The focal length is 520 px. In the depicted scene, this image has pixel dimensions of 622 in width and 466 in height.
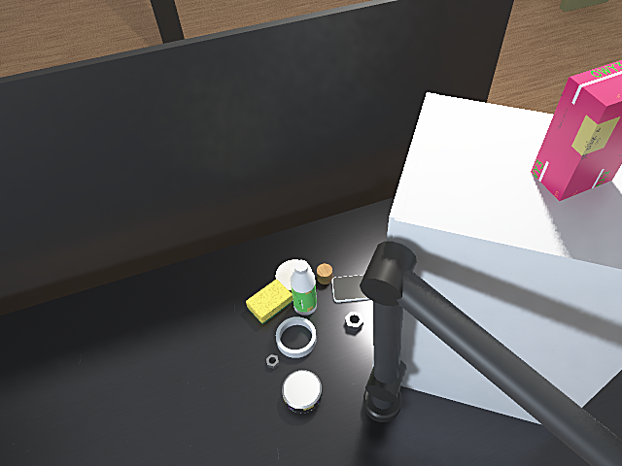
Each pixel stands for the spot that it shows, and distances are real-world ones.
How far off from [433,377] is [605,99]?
0.649 m

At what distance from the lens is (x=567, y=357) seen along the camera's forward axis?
833mm

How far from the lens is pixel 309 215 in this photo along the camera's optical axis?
62.40 inches

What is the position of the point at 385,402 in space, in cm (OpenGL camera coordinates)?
(15.0, -34.2, -103.3)

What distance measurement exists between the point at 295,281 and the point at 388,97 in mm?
547

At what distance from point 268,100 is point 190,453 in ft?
2.592

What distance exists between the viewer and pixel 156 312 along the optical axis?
127.7cm

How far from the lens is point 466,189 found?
0.732 metres

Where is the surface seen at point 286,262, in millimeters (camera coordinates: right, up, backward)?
(-64, -77, -1343)

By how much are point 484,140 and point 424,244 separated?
0.683 feet

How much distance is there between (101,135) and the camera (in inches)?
45.01

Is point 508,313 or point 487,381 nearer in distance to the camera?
point 508,313

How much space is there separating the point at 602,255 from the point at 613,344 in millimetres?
198

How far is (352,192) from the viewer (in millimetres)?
1574

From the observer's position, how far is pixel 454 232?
2.250 feet

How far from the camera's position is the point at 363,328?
1.219 metres

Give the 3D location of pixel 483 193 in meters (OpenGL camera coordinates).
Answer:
(0.247, 0.056, -0.726)

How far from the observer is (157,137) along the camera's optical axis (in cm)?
119.4

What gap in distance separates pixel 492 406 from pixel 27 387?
1.011m
